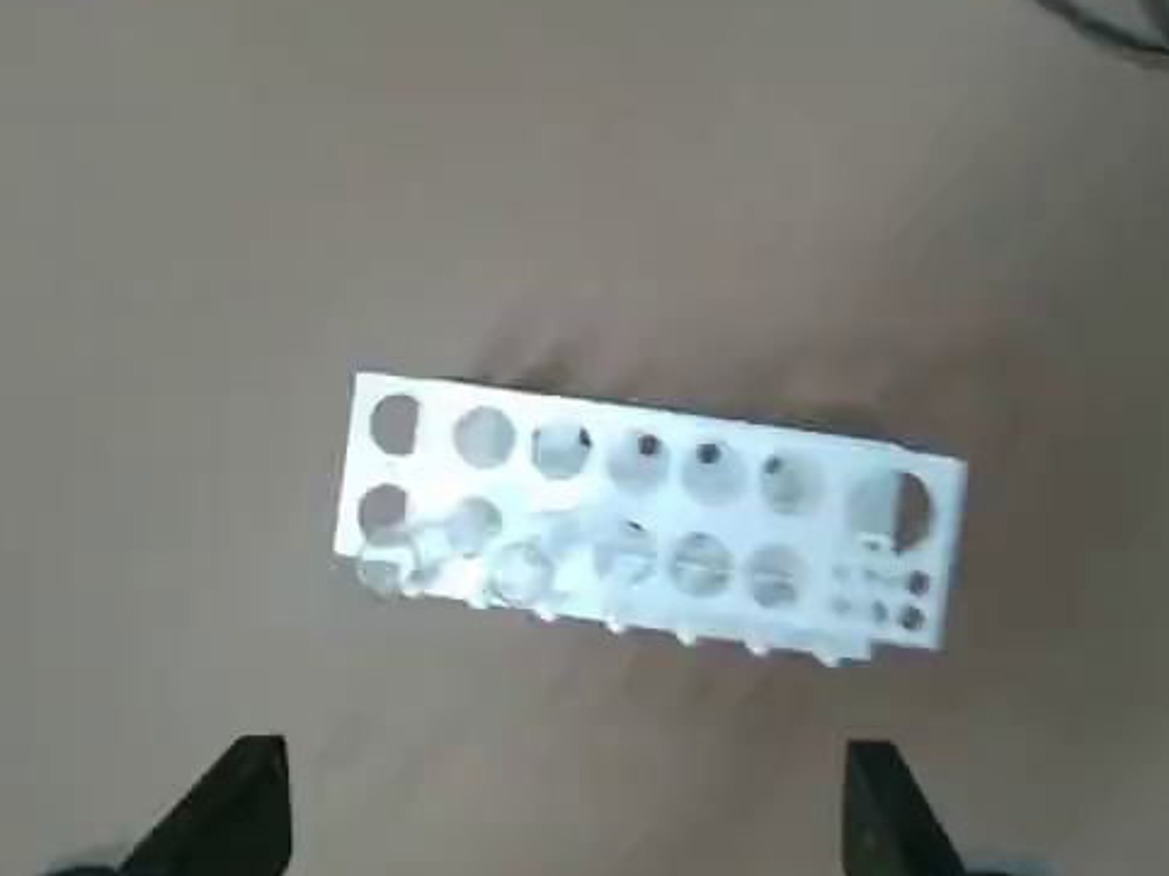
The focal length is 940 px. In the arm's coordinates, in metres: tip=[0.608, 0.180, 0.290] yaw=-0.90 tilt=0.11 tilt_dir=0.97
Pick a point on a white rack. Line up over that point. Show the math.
White rack: pixel (656, 520)
Going straight down, the gripper lands at: (625, 574)
Gap right in the image ≈ 0.011 m
Gap up in the image ≈ 0.021 m
Image right, in the arm's axes = (cos(yaw), sin(yaw)) = (cos(-0.90), sin(-0.90)) = (0.622, -0.783)
Image up, in the arm's axes = (-sin(yaw), cos(yaw)) = (0.783, 0.622)
Move = gap right · image right + gap up · image up = 0.011 · (0.622, -0.783) + 0.021 · (0.783, 0.622) = (0.023, 0.004) m
Goal = tip + move = (0.608, 0.180) + (0.023, 0.004) = (0.631, 0.184) m
Distance to move = √(0.023² + 0.004²) = 0.023 m
Already lined up (within 0.02 m)? 0.023 ≥ 0.02, so no
